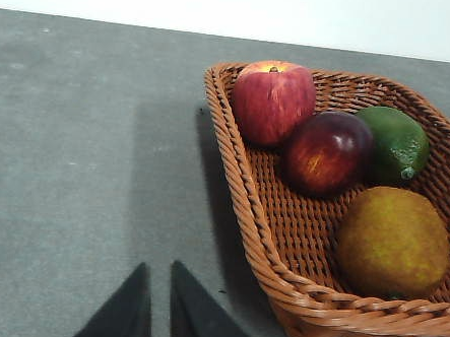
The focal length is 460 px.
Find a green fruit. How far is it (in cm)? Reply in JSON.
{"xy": [394, 143], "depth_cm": 34.3}
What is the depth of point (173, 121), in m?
0.447
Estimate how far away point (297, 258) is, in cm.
29.3
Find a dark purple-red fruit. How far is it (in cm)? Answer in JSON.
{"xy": [326, 150], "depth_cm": 32.1}
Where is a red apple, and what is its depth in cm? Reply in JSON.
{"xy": [272, 100], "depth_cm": 36.2}
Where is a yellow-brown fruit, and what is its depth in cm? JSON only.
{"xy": [394, 241], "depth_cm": 25.0}
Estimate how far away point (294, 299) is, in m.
0.197
